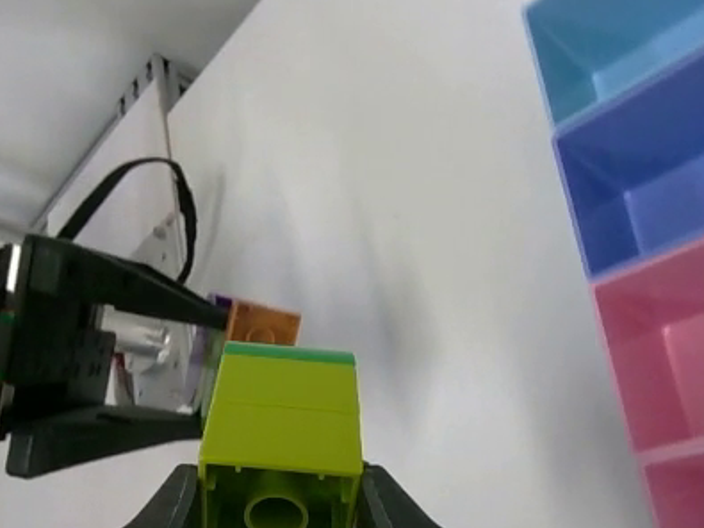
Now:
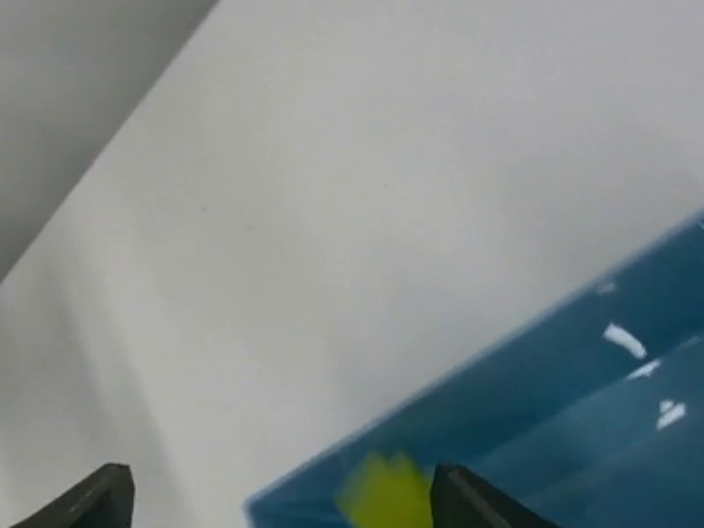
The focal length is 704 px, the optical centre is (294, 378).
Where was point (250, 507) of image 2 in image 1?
[528, 13]
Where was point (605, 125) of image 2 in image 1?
out of view
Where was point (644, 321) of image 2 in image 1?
out of view
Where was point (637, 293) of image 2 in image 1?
out of view
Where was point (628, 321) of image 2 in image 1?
out of view
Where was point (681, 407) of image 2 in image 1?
out of view
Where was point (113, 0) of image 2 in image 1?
out of view
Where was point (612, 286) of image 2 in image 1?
out of view
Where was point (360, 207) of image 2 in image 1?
out of view
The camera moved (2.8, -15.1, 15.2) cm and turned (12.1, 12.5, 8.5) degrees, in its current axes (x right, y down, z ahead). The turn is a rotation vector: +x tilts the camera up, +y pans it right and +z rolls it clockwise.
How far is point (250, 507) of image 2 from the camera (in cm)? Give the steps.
Same point in image 1: (528, 13)
Lens distortion: small
With the camera's turn undone = (528, 13) rotated by (-12.1, -12.5, -8.5) degrees = (316, 179)
Shift in y = 179 - 507 = -328 px
Pixels from centre = 179 - 378 = -199 px
Depth = (focal length * move down - pixels from centre * move ahead) / shift = (704 * (-15.1) - (-199) * 15.2) / (-328) = (-10630.4 - (-3024.8)) / (-328) = -7605.6 / (-328) = 23.2 cm
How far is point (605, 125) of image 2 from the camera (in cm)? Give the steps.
Same point in image 1: out of view, so can't triangulate
Estimated depth ~ 26.1 cm
